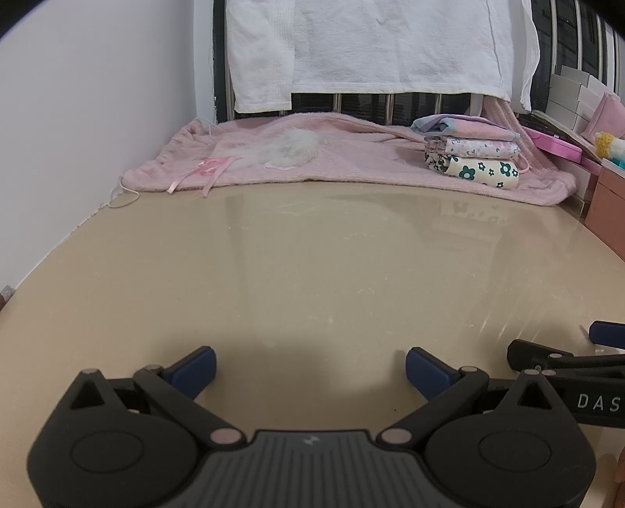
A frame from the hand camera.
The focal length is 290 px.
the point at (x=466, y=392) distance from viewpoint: 75 mm.
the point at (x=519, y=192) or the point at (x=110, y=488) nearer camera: The point at (x=110, y=488).
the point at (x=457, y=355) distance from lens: 162 mm.
